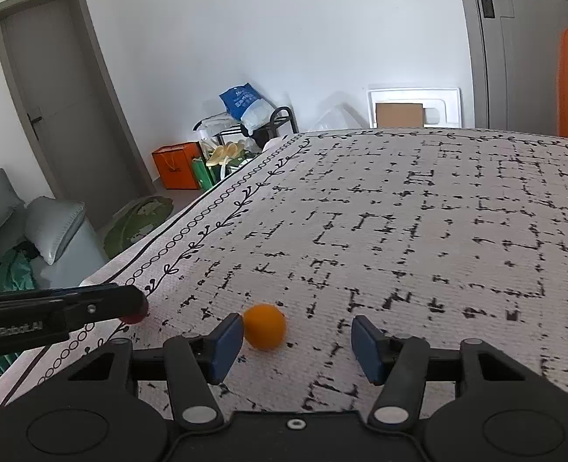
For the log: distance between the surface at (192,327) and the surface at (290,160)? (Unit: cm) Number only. 25.1
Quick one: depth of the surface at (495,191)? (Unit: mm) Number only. 230
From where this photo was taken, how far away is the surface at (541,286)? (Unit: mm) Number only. 145
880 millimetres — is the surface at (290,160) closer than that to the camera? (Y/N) Y
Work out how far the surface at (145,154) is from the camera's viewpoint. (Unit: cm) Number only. 248.5
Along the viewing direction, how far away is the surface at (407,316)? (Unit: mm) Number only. 164
